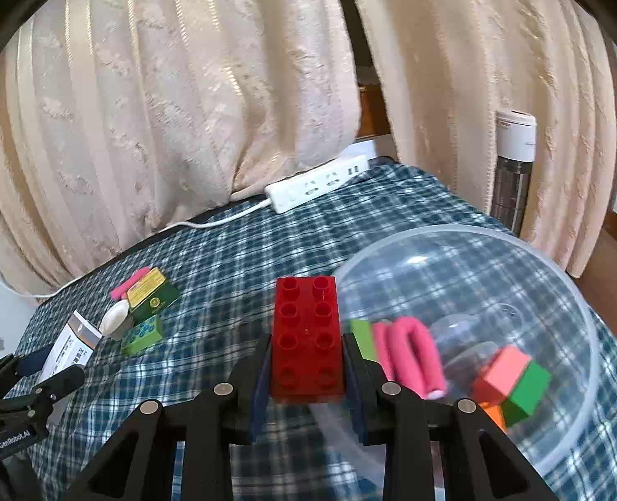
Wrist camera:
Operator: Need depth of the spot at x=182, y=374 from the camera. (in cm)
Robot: 19.6
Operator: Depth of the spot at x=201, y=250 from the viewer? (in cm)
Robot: 38.1
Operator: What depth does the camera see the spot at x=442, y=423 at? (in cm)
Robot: 5.7
